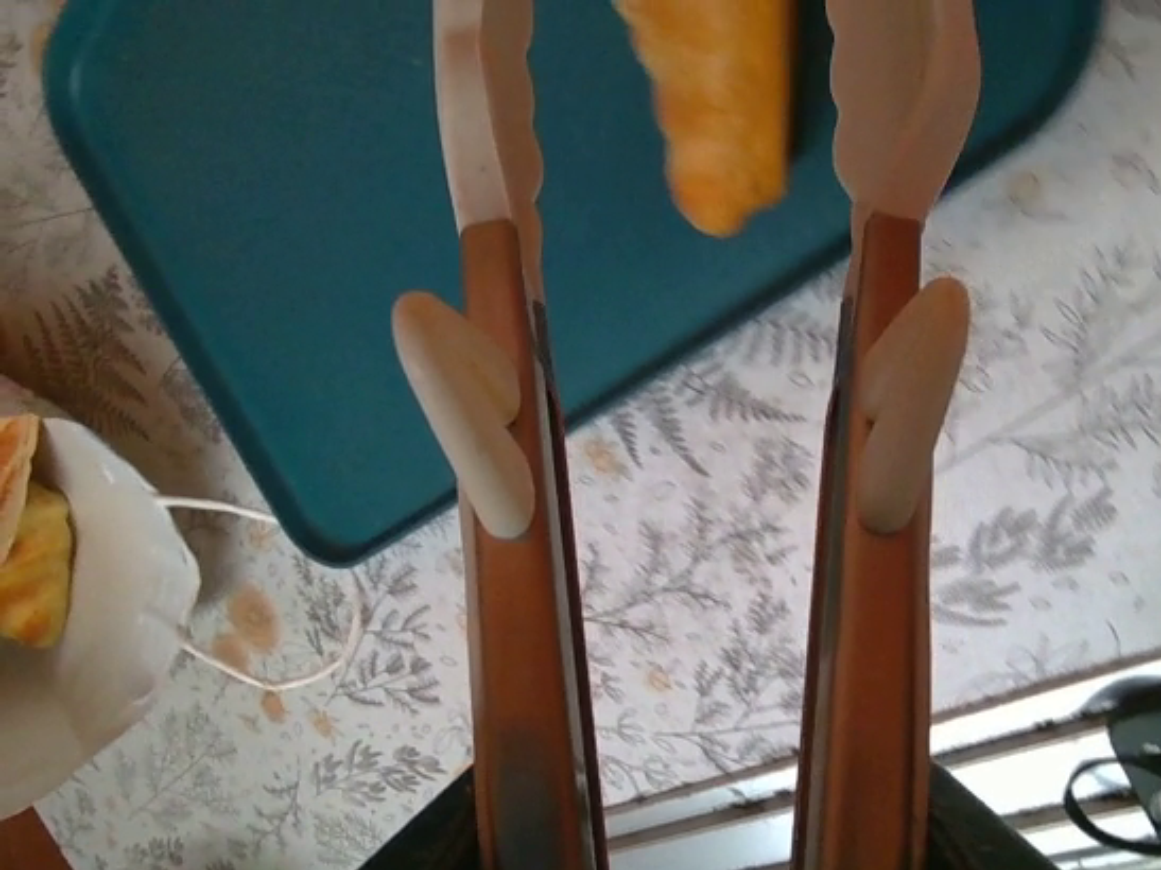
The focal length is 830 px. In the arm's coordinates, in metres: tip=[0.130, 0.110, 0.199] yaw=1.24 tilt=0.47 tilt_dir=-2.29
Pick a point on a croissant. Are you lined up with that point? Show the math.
Croissant: pixel (714, 58)
Spot straight below the gripper: (699, 793)
Offset right in the image ≈ -0.054 m
Offset up in the image ≈ 0.107 m
Image right, in the arm's axes = (cos(yaw), sin(yaw)) = (cos(1.24), sin(1.24)) = (0.325, 0.946)
Image up, in the arm's axes = (-sin(yaw), cos(yaw)) = (-0.946, 0.325)
Move = offset right · image right + offset up · image up = -0.054 · (0.325, 0.946) + 0.107 · (-0.946, 0.325) = (-0.119, -0.016) m
Target = tip + move = (0.130, 0.110) + (-0.119, -0.016) = (0.011, 0.094) m
Length of the move = √((-0.119)² + (-0.016)²) = 0.120 m
Lined up (within 0.02 m)? 0.120 ≥ 0.02, so no
